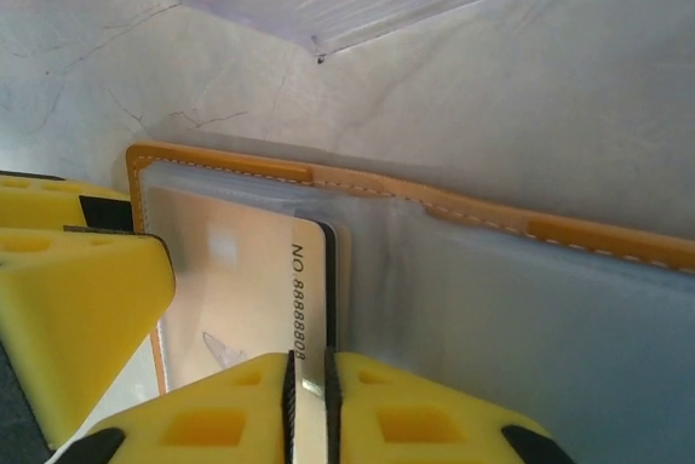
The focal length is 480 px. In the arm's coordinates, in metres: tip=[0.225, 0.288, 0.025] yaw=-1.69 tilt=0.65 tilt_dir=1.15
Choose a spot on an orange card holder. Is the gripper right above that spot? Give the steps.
Orange card holder: at (465, 218)
Spot straight below the gripper: (320, 367)
Error right in the picture ≈ 0.023 m
Error up in the picture ≈ 0.033 m
Picture right, in the arm's axes = (cos(yaw), sin(yaw)) = (cos(-1.69), sin(-1.69)) = (-0.119, -0.993)
Picture up, in the arm's axes = (-sin(yaw), cos(yaw)) = (0.993, -0.119)
Move = error right × picture right + error up × picture up = 0.023 × (-0.119, -0.993) + 0.033 × (0.993, -0.119) = (0.030, -0.027) m
Target = tip + move = (0.225, 0.288) + (0.030, -0.027) = (0.255, 0.261) m
Length of the move = √(0.030² + (-0.027)²) = 0.040 m
Lined up (within 0.02 m)? 0.040 ≥ 0.02, so no
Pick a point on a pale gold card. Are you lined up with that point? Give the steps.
Pale gold card: at (235, 269)
Spot straight below the gripper: (320, 367)
Error right in the picture ≈ -0.024 m
Error up in the picture ≈ 0.015 m
Picture right, in the arm's axes = (cos(yaw), sin(yaw)) = (cos(-1.69), sin(-1.69)) = (-0.119, -0.993)
Picture up, in the arm's axes = (-sin(yaw), cos(yaw)) = (0.993, -0.119)
Move = error right × picture right + error up × picture up = -0.024 × (-0.119, -0.993) + 0.015 × (0.993, -0.119) = (0.018, 0.022) m
Target = tip + move = (0.225, 0.288) + (0.018, 0.022) = (0.243, 0.310) m
Length of the move = √(0.018² + 0.022²) = 0.028 m
Lined up (within 0.02 m)? 0.028 ≥ 0.02, so no
